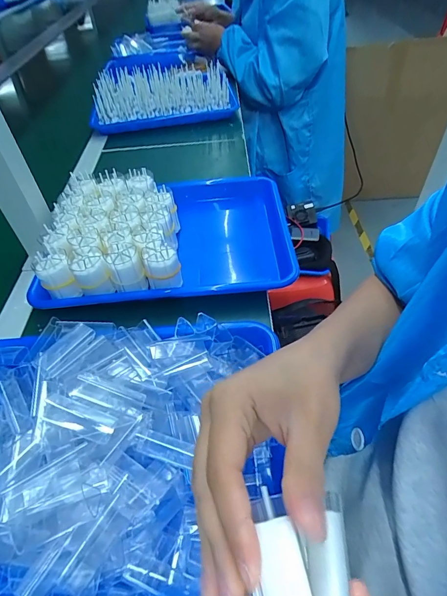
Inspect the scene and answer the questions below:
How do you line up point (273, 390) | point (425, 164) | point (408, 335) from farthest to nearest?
point (425, 164)
point (408, 335)
point (273, 390)

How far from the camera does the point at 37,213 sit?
19.00 inches

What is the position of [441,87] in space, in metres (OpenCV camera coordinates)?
(0.851, -0.820, 1.411)

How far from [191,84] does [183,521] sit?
0.859 m

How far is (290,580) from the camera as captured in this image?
0.513 ft

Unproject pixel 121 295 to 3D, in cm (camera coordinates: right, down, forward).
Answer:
(-12.0, -0.3, 42.4)

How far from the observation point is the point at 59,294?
0.432 m

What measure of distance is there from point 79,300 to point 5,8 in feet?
7.897

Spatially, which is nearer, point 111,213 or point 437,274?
point 437,274

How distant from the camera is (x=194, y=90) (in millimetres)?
813

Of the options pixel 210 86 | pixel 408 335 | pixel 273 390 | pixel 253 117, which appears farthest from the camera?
pixel 253 117

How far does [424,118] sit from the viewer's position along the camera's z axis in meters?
1.463

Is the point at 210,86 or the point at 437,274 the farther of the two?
the point at 210,86

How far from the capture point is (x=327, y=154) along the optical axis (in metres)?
1.103

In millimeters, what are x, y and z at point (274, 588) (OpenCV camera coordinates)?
(22, 125, 155)

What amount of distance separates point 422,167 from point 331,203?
666mm

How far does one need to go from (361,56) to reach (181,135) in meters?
0.903

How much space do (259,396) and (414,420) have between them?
15.6 centimetres

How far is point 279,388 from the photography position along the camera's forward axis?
7.71 inches

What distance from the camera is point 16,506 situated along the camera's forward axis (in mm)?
283

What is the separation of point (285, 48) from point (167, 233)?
643 millimetres

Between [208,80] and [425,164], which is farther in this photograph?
[425,164]

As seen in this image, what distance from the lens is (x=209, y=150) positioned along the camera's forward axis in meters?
0.753
